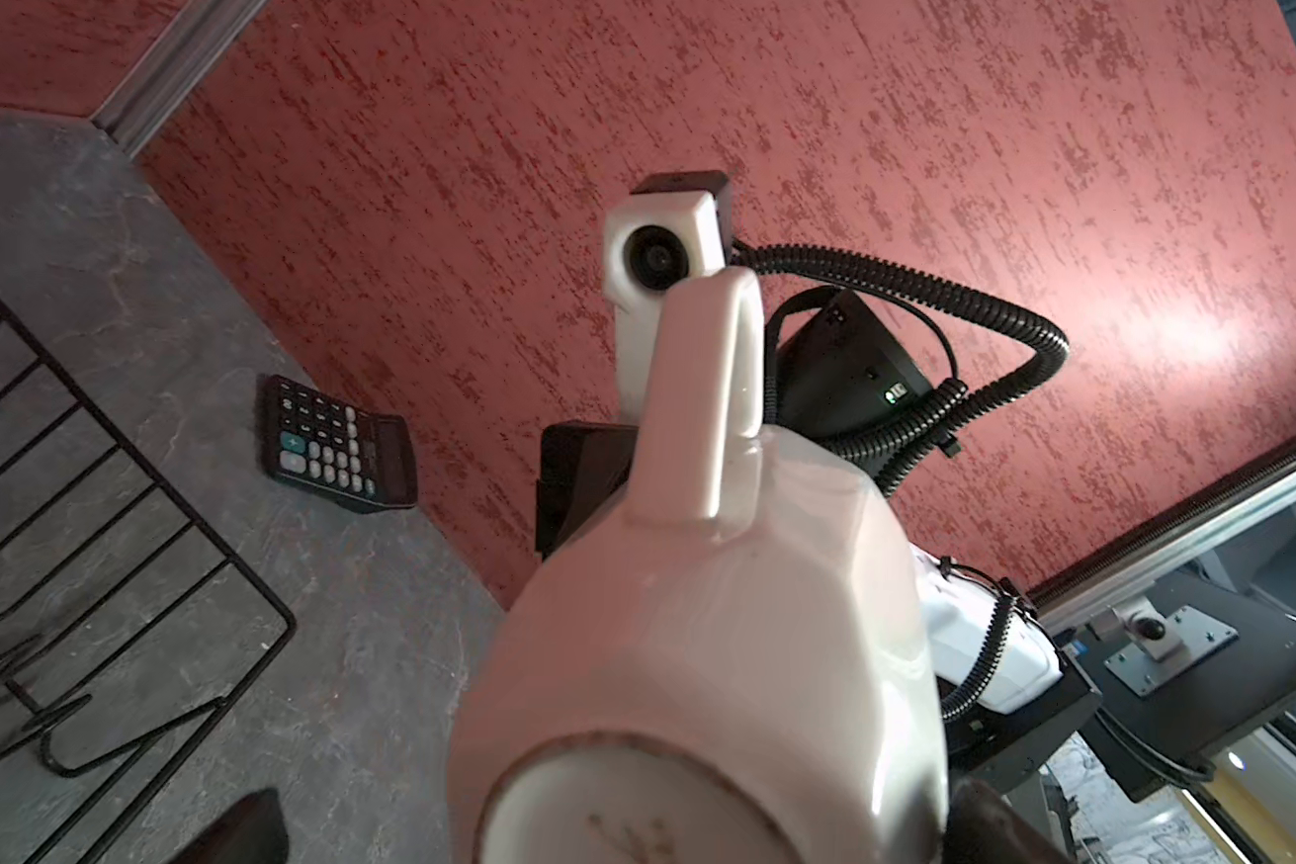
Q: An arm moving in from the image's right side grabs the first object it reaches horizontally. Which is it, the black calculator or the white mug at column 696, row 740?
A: The white mug
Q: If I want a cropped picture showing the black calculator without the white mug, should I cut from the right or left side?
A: Right
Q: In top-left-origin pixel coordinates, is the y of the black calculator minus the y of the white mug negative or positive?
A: Negative
